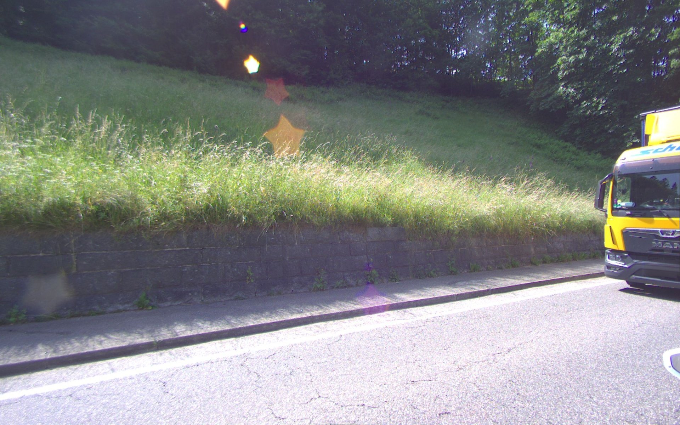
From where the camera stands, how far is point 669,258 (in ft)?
22.2

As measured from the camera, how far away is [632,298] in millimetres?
6452

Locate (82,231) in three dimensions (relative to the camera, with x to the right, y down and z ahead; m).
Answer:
(-3.84, 0.24, 5.15)

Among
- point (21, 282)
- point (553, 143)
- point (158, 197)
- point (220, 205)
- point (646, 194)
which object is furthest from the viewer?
point (553, 143)

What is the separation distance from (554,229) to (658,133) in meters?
4.20

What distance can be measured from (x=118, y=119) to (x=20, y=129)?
254 cm

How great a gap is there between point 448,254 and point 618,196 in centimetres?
378

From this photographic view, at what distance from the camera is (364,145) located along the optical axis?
52.8ft

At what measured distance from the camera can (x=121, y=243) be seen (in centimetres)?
537

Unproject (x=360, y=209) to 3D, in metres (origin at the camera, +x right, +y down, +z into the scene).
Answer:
(0.39, -0.13, 7.79)

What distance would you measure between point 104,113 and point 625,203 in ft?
50.3

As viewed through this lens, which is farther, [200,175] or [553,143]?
[553,143]

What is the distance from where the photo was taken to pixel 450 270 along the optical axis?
8.64 m

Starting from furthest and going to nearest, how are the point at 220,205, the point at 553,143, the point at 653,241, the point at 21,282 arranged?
the point at 553,143 > the point at 653,241 > the point at 220,205 > the point at 21,282

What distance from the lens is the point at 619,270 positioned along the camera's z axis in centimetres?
757

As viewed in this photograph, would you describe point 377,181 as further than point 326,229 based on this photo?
Yes

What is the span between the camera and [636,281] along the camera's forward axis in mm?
7936

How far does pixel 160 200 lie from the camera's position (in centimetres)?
586

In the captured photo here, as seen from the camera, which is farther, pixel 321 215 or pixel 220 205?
pixel 321 215

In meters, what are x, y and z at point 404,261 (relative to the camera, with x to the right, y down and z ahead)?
(1.42, 1.03, 8.03)

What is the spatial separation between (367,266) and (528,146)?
1133 inches

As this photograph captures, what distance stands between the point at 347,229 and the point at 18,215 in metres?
5.31

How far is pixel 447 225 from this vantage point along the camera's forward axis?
8.97 m
